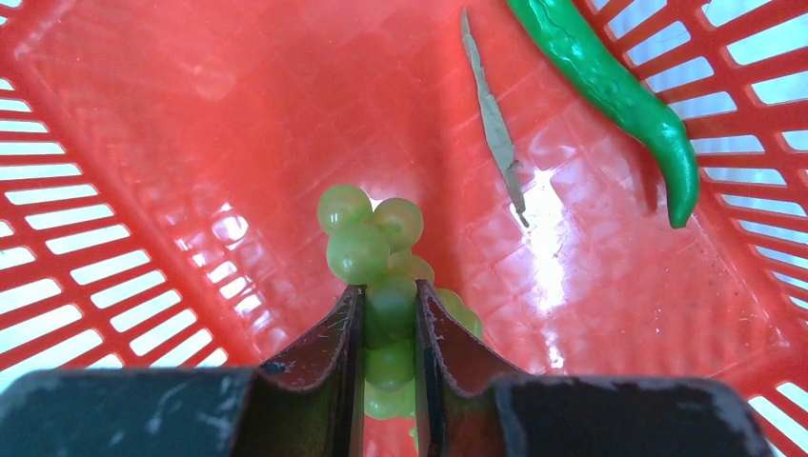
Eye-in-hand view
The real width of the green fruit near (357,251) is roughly 0.8 inches.
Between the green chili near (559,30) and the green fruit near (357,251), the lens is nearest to the green fruit.
